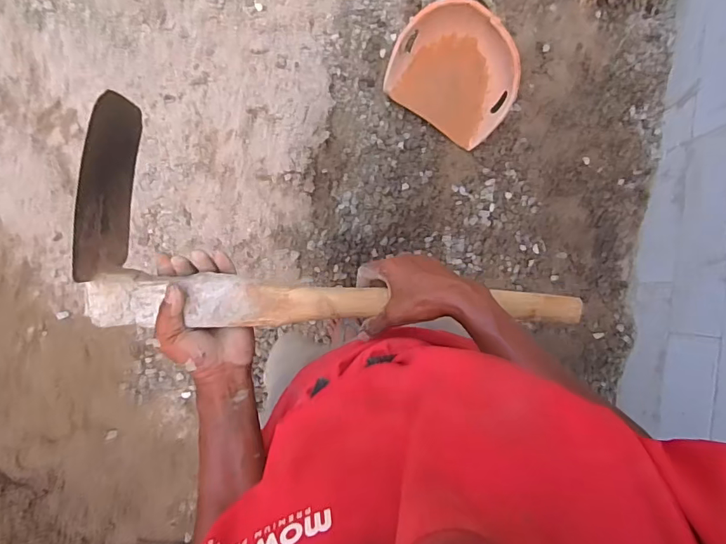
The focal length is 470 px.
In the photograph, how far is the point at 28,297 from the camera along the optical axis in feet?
4.650

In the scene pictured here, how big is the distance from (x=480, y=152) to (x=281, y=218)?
70.1 centimetres

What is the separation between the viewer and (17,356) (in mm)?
1400

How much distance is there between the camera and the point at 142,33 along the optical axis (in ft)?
4.325

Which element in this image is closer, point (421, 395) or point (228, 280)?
point (421, 395)

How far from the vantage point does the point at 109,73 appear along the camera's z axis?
129.7cm

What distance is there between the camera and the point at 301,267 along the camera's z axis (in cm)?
142.0

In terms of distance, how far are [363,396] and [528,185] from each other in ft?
4.192

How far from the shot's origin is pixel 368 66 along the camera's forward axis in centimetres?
147.4

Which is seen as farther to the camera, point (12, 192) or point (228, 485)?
point (12, 192)

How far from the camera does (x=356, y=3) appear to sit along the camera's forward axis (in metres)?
1.470

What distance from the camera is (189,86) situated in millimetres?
1314

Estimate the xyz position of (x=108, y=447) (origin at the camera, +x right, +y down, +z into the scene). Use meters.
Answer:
(-0.742, 0.517, 1.420)

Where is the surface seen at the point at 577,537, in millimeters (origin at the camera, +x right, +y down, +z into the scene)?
(103, 127, 216)

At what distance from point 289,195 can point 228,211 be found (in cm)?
17.4

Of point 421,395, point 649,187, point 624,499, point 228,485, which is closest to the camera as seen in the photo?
point 624,499

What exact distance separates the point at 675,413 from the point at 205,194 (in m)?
1.427

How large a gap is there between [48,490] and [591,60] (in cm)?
214.5

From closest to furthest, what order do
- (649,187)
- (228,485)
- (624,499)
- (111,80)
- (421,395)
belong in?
1. (624,499)
2. (421,395)
3. (228,485)
4. (111,80)
5. (649,187)

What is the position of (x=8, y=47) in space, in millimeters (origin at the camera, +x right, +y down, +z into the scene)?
(-933, -595, 1309)

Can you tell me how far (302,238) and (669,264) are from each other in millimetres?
1108

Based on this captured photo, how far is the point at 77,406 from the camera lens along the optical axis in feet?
4.646
